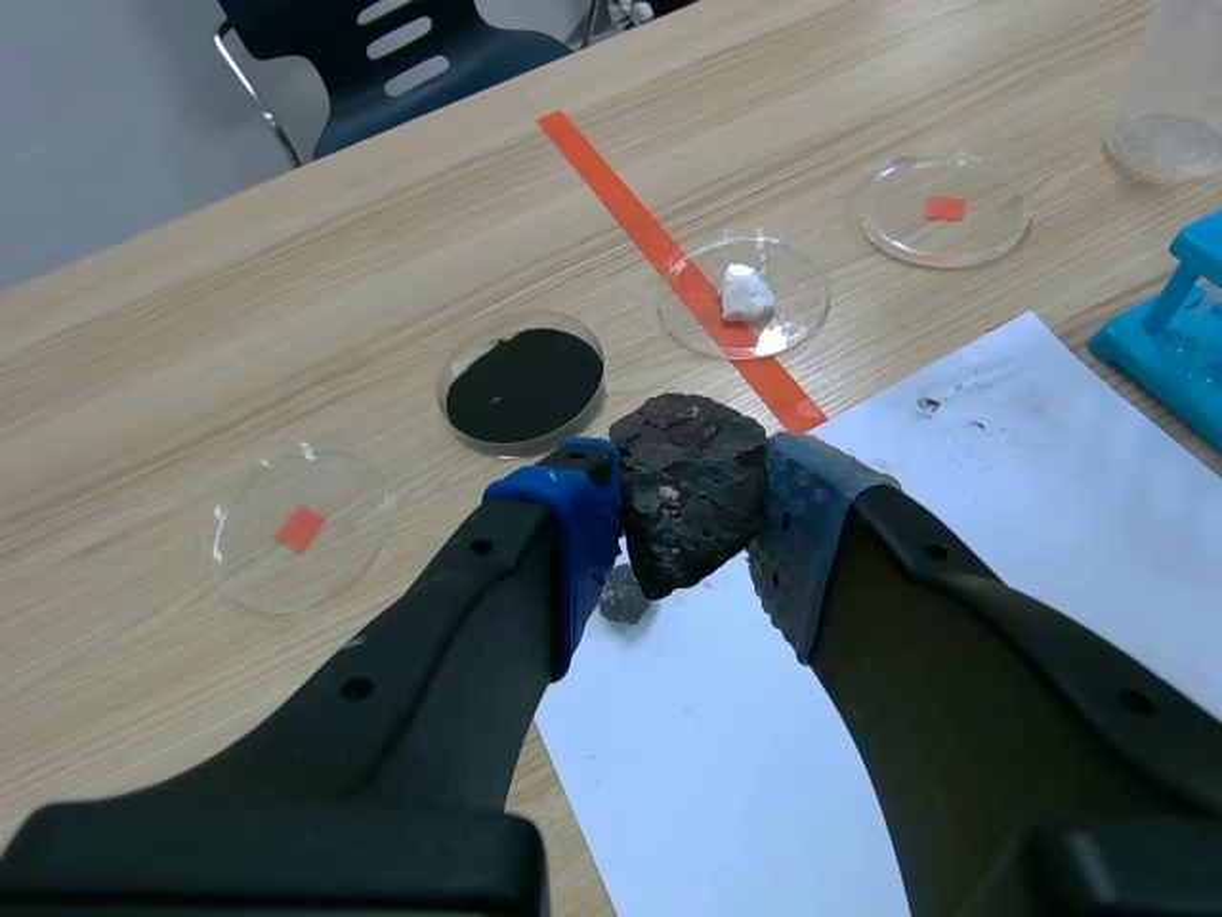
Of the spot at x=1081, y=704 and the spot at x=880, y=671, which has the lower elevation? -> spot at x=880, y=671
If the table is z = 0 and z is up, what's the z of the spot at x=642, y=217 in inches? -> 0.0
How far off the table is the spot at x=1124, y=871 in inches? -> 9.3
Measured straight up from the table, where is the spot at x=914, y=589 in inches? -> 8.0
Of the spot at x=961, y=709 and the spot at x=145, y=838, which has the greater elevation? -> spot at x=145, y=838
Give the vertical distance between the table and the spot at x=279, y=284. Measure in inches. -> 0.0
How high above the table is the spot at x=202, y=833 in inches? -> 9.6
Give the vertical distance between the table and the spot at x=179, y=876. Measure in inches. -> 9.7
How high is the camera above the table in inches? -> 11.5
